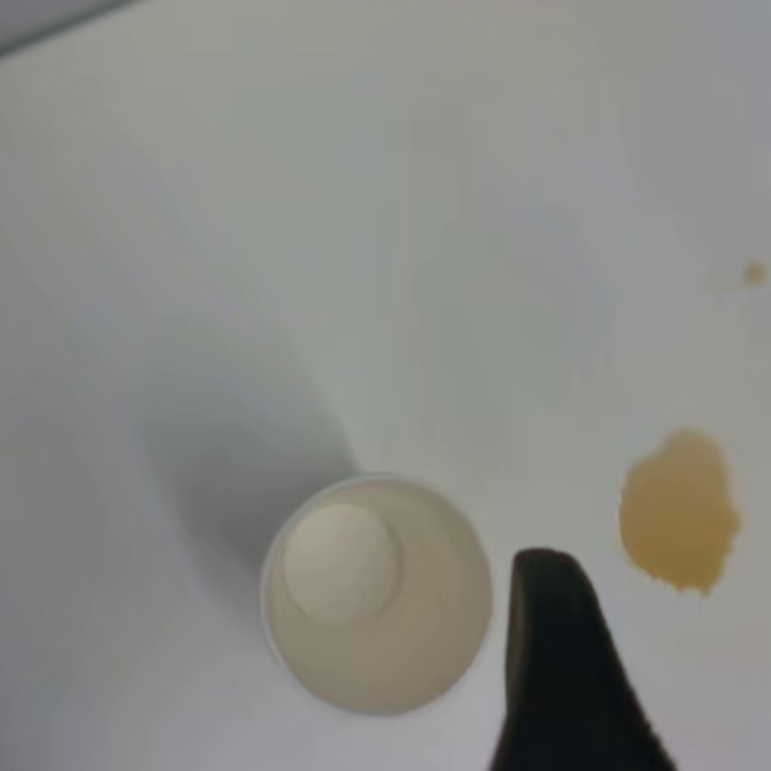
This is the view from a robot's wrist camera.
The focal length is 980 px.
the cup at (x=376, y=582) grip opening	10.5 cm
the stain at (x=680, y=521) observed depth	49.8 cm
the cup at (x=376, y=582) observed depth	47.4 cm
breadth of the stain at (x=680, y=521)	6.3 cm
